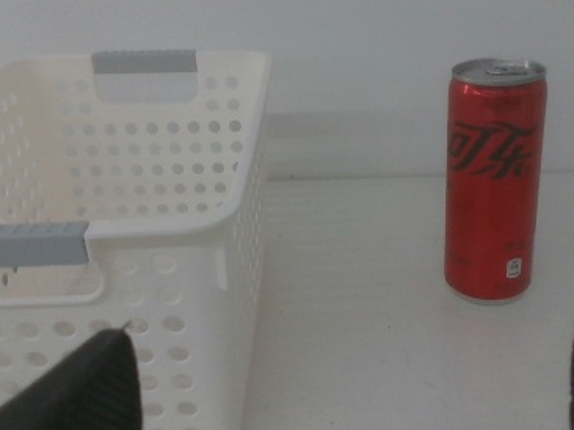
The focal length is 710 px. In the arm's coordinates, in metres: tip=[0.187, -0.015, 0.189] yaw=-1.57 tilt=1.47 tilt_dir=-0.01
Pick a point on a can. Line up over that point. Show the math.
Can: pixel (494, 179)
Going straight down, the gripper lands: below the picture
Offset right in the picture ~ 0.090 m
Offset up in the picture ~ 0.270 m
Picture right, in the arm's axes = (cos(yaw), sin(yaw)) = (cos(-1.57), sin(-1.57)) = (0.001, -1.000)
Picture up, in the arm's axes = (-sin(yaw), cos(yaw)) = (1.000, 0.001)
Move = offset right * picture right + offset up * picture up = 0.090 * (0.001, -1.000) + 0.270 * (1.000, 0.001) = (0.270, -0.090) m
Target = tip + move = (0.187, -0.015) + (0.270, -0.090) = (0.457, -0.105) m
Length of the move = sqrt(0.270**2 + (-0.090)**2) = 0.285 m
Lined up already (within 0.02 m)? 0.285 >= 0.02, so no
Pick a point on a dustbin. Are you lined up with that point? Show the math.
Dustbin: pixel (66, 255)
Going straight down, the gripper lands: below the picture
Offset right in the picture ~ -0.101 m
Offset up in the picture ~ 0.134 m
Picture right, in the arm's axes = (cos(yaw), sin(yaw)) = (cos(-1.57), sin(-1.57)) = (0.001, -1.000)
Picture up, in the arm's axes = (-sin(yaw), cos(yaw)) = (1.000, 0.001)
Move = offset right * picture right + offset up * picture up = -0.101 * (0.001, -1.000) + 0.134 * (1.000, 0.001) = (0.134, 0.101) m
Target = tip + move = (0.187, -0.015) + (0.134, 0.101) = (0.321, 0.086) m
Length of the move = sqrt(0.134**2 + 0.101**2) = 0.168 m
Lined up (within 0.02 m)? 0.168 >= 0.02, so no
